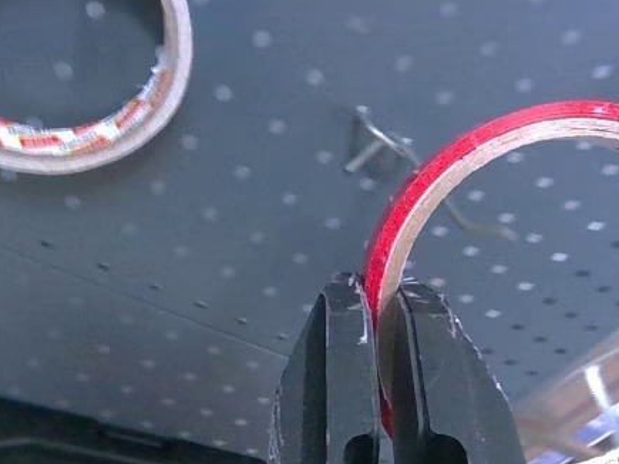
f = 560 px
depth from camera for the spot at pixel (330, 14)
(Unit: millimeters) 206 mm.
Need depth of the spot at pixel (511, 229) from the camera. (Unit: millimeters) 280 mm.
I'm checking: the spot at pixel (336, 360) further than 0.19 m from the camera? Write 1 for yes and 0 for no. 0
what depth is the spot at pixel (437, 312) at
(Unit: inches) 4.2 in.
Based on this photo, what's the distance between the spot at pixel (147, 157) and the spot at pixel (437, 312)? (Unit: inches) 6.1 in.
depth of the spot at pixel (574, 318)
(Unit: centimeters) 32.8 cm.
